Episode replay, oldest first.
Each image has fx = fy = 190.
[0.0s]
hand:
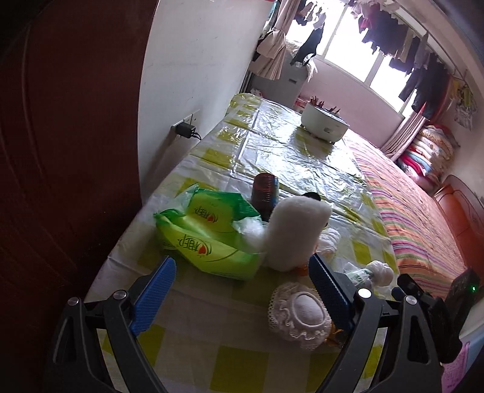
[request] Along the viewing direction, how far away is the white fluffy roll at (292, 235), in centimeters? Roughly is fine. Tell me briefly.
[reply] Its depth is about 19 centimetres.
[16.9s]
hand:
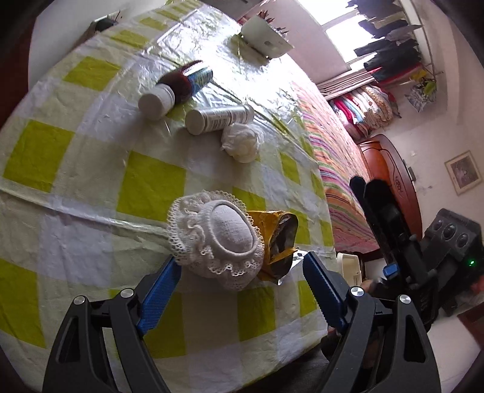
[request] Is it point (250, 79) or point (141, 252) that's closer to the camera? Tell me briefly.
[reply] The nearer one is point (141, 252).
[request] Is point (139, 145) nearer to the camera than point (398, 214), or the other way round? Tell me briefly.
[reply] Point (398, 214).
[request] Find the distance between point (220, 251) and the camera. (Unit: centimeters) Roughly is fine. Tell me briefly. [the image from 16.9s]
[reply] Somewhere near 12 centimetres.
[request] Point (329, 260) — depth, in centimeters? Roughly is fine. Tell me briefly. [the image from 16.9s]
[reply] Roughly 33 centimetres.
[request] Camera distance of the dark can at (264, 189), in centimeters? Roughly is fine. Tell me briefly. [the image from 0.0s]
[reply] It's 28 centimetres away.
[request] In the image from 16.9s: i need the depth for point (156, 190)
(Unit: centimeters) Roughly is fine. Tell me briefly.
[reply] Looks like 14 centimetres.
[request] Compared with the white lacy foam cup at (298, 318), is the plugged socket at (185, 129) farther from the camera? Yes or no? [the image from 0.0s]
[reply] Yes
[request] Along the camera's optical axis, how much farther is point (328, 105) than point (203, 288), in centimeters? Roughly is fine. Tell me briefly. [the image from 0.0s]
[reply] Something like 201 centimetres.
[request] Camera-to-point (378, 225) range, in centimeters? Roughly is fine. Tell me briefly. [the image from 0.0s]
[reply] It's about 42 centimetres away.
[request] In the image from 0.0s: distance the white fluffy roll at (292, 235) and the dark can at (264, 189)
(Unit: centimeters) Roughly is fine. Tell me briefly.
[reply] Looks like 10 centimetres.
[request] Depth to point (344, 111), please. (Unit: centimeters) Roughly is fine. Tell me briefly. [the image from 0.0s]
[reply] Somewhere near 220 centimetres.
